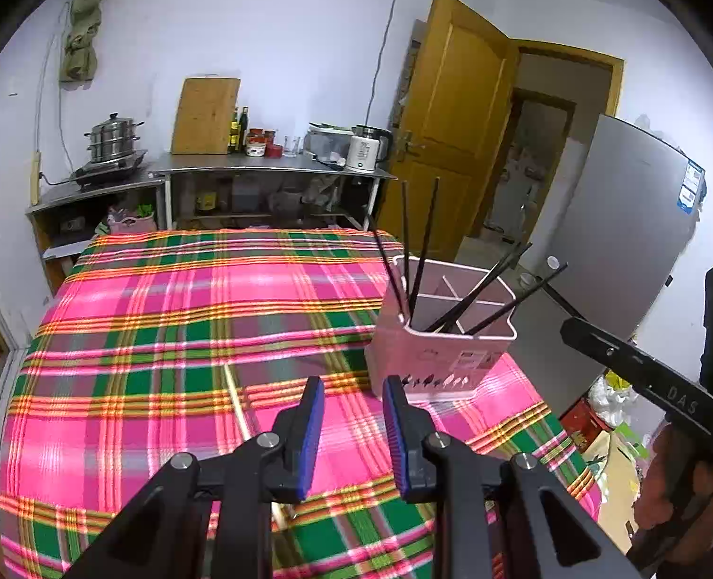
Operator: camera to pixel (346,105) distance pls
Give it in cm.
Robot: 149.9 cm
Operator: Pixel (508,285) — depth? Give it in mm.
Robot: 2410 mm
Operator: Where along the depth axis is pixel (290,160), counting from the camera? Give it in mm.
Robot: 1349 mm
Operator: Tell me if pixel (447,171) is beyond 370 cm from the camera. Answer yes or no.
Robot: no
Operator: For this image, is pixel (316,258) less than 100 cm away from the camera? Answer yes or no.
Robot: yes
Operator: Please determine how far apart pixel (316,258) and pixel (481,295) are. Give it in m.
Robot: 0.323 m
